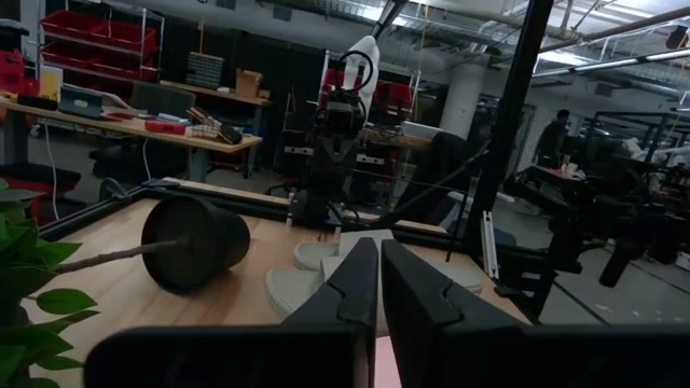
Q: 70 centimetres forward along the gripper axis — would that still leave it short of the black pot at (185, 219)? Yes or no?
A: No
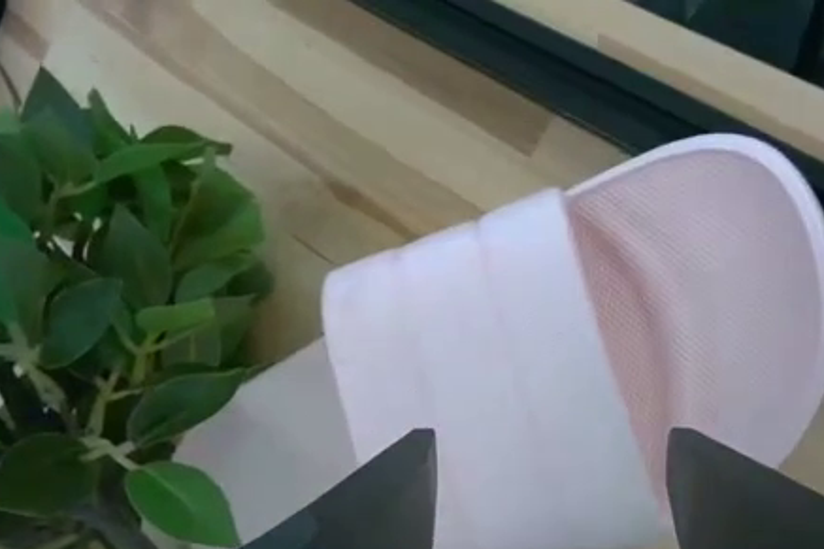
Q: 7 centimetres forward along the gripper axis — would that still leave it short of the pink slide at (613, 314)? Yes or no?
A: No
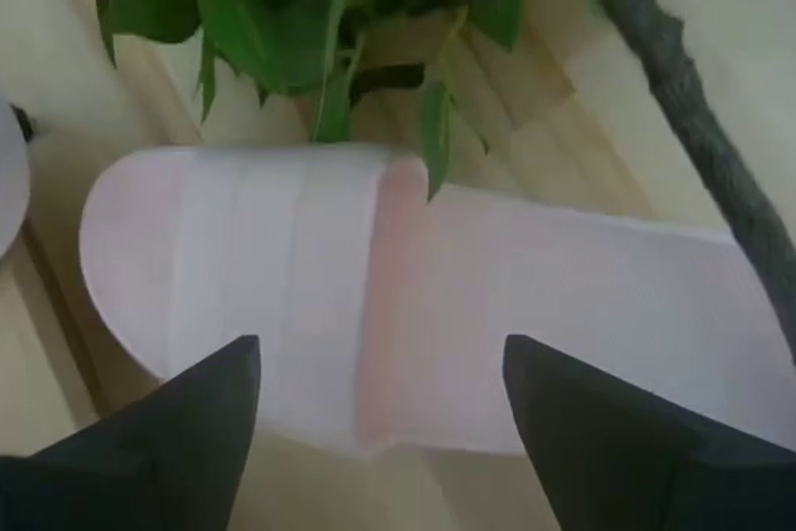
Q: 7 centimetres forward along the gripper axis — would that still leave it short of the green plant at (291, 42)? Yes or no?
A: No
